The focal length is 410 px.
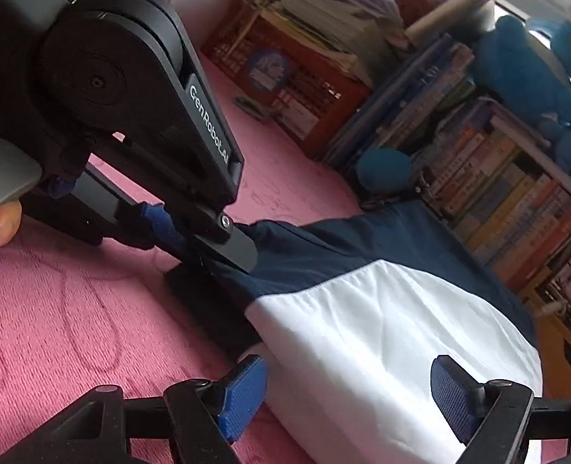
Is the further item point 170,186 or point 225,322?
point 225,322

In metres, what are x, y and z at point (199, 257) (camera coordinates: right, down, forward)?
(-0.039, 0.011, 0.183)

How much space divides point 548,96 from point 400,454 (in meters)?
0.574

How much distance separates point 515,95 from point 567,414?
58.1cm

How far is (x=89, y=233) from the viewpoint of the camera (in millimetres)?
181

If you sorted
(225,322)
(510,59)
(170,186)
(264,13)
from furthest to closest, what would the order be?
1. (264,13)
2. (510,59)
3. (225,322)
4. (170,186)

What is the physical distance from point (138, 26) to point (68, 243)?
118 mm

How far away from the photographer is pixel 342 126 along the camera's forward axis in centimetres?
62.2

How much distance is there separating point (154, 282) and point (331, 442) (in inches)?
4.41

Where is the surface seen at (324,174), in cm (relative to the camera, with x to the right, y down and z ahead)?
(5.6, -8.2, 59.0)

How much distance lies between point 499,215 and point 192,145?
54.2cm

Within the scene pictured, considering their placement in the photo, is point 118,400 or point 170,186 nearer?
point 118,400

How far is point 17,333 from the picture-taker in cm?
12.5

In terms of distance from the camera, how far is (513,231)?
529 millimetres

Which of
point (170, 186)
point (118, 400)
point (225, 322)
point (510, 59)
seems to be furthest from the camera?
point (510, 59)

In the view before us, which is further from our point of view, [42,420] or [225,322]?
[225,322]

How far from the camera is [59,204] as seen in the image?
0.162 meters

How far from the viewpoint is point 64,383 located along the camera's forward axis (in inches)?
4.82

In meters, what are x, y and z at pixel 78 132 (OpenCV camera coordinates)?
(-0.068, -0.033, 0.121)

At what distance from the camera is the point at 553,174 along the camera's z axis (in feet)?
1.616

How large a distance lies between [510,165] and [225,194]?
0.529 metres

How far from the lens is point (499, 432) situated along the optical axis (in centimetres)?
6.4

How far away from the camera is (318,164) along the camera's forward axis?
615 millimetres
